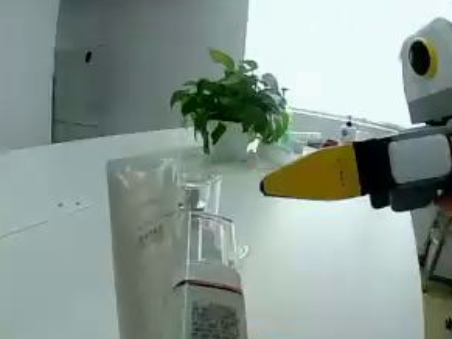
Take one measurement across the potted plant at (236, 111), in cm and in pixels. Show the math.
True size ≈ 30.5 cm
Endpoints: (203, 78), (267, 142)
Size in the image = √((267 − 203)² + (142 − 78)²) = 91 px
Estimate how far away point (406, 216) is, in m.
0.69
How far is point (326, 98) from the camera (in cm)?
227.8
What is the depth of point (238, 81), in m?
0.99
